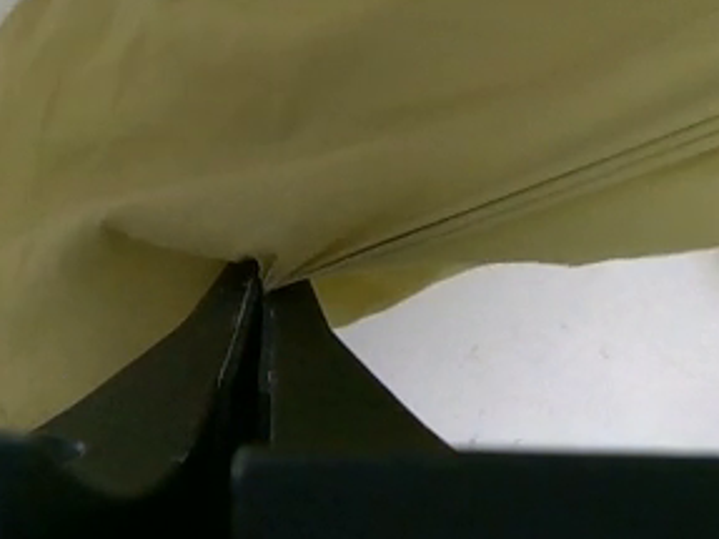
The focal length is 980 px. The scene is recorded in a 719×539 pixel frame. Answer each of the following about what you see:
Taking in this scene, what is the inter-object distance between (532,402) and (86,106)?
19.9 cm

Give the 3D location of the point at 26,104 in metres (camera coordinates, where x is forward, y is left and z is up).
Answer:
(0.199, 0.070, 0.034)

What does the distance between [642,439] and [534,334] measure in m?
0.078

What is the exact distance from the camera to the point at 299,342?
105mm

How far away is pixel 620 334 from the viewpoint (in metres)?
0.341

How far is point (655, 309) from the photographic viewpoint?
344 millimetres

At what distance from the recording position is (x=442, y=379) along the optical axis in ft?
1.036

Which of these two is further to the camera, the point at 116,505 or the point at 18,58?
the point at 18,58

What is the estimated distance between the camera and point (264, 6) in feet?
0.631

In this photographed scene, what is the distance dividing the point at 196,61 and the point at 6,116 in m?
0.045

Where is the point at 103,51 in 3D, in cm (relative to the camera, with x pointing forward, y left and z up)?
(19.2, 5.2, 4.4)

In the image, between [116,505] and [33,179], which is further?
[33,179]

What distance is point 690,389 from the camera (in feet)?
1.216

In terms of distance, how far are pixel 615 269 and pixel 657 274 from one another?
0.73 inches

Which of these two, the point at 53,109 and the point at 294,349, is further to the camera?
the point at 53,109

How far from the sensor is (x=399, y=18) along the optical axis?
19.5 cm

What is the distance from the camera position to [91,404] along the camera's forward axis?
0.289 ft

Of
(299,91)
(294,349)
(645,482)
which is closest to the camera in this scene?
(645,482)

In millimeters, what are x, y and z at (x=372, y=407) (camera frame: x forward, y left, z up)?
(89, -1, -12)

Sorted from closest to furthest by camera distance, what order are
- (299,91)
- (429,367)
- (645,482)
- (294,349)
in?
(645,482), (294,349), (299,91), (429,367)

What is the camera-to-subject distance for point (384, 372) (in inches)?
11.97

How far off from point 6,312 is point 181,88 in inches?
2.19

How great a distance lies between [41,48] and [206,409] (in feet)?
0.454
